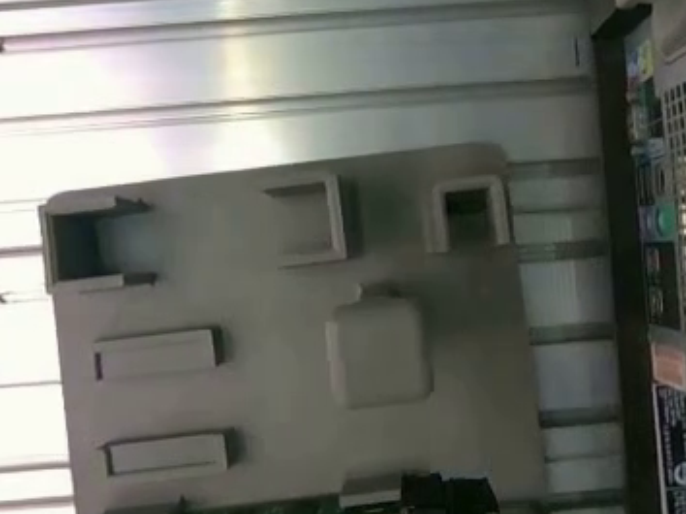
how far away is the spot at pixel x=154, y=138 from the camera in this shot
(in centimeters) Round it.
37 centimeters
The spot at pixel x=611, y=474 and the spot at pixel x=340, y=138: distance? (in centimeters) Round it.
20 centimeters
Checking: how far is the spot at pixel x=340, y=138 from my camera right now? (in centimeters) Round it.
37 centimeters
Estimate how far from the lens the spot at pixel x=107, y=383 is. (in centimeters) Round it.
36 centimeters
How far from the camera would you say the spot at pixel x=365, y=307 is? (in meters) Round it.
0.22 meters
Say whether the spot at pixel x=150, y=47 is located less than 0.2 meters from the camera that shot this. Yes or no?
no
